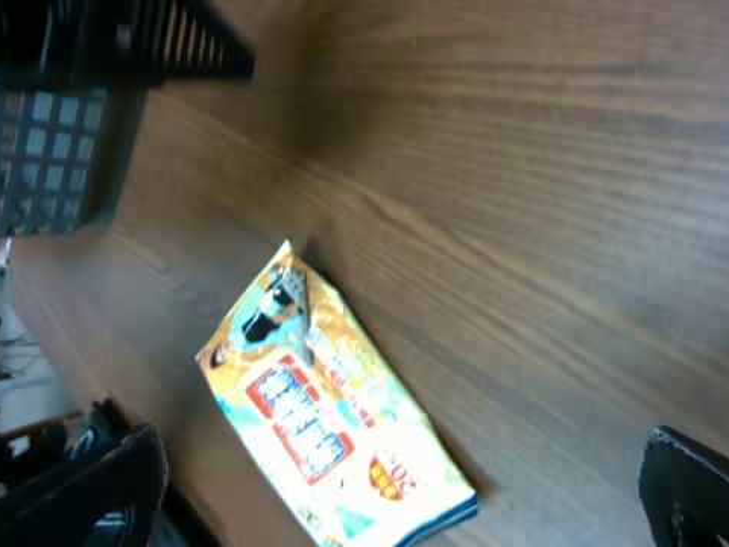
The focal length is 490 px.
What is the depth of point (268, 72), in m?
0.421
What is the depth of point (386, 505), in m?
0.317
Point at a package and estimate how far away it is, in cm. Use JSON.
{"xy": [328, 418], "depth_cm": 34.2}
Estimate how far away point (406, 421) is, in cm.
32.4
